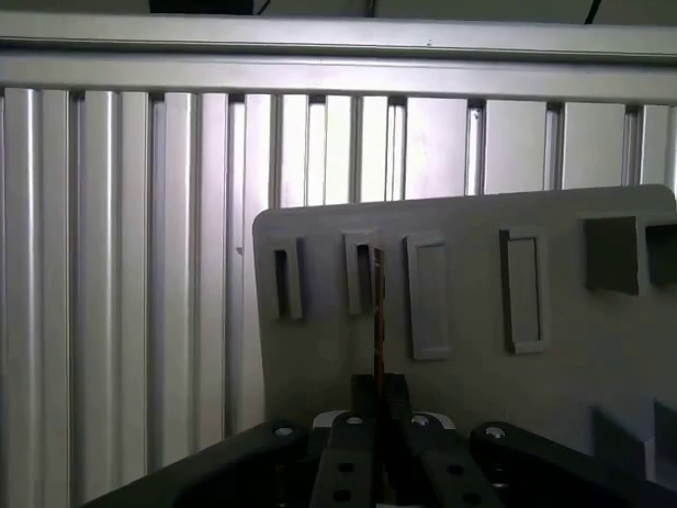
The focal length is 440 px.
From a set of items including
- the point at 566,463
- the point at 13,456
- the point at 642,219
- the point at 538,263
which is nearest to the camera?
the point at 566,463

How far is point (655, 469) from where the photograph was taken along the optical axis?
0.658ft

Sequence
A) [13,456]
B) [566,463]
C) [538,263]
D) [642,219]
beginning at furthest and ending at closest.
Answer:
1. [13,456]
2. [538,263]
3. [642,219]
4. [566,463]

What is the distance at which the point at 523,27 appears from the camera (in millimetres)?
210

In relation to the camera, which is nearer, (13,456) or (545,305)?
(545,305)

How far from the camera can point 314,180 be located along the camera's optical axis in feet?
0.705

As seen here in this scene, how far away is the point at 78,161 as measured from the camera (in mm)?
218

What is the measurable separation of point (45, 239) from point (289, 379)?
14.1 cm

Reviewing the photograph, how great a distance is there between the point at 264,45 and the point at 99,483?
0.777ft

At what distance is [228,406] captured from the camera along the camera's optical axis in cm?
22.1

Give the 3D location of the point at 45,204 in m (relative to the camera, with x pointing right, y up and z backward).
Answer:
(-0.147, 0.025, -0.216)

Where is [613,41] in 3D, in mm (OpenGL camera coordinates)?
(135, 104, -210)

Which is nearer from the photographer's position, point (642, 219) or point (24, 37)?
point (642, 219)

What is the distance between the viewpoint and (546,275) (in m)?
0.201

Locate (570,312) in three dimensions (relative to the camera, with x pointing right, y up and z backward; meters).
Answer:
(0.112, -0.028, -0.208)

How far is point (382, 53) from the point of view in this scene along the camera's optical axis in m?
0.214

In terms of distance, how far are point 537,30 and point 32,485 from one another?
0.343 m

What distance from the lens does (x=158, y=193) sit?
217 millimetres

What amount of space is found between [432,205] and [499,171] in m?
0.039

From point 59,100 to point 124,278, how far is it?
0.093m

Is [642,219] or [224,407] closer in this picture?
[642,219]

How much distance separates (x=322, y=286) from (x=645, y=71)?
0.192 m

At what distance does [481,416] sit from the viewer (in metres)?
0.210
